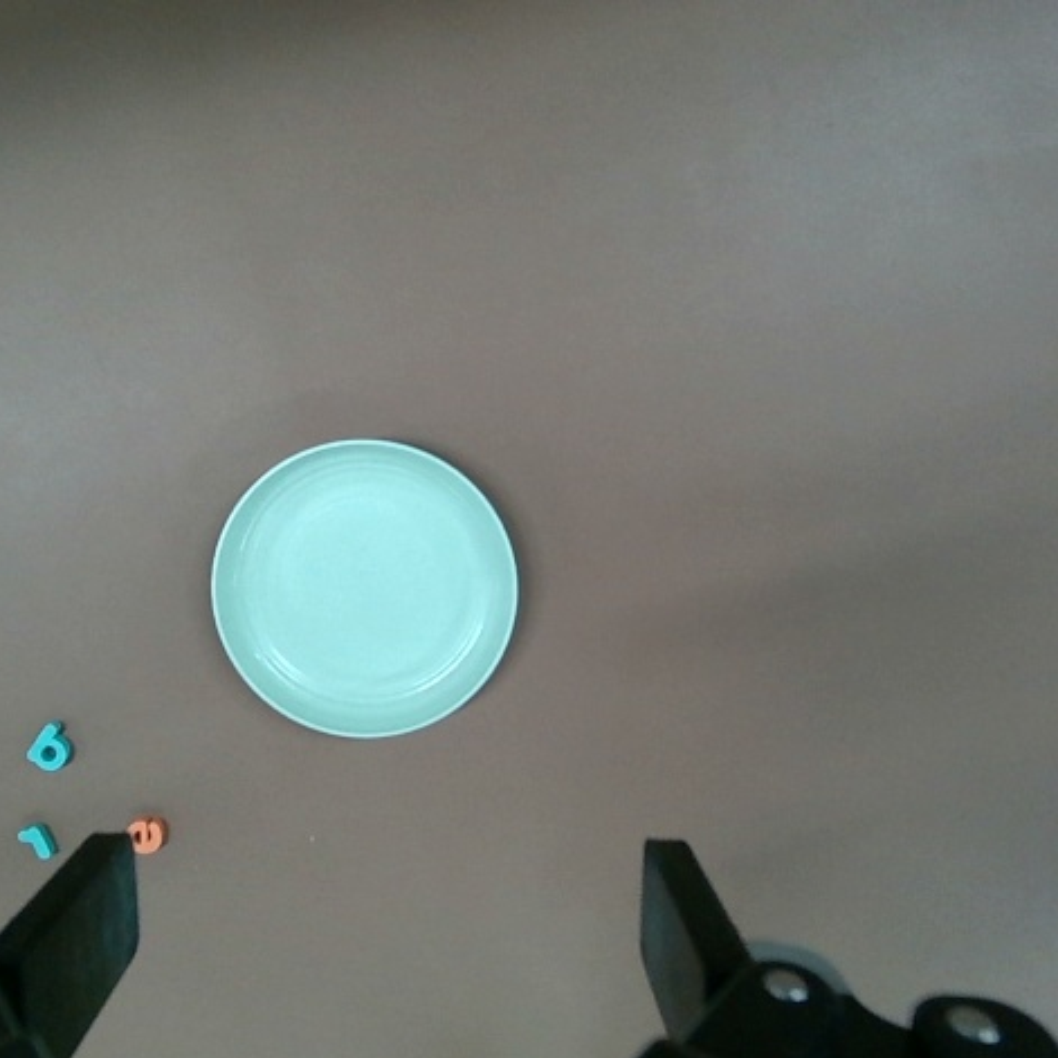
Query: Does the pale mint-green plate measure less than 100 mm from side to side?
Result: No
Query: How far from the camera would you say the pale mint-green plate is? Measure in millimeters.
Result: 583 mm
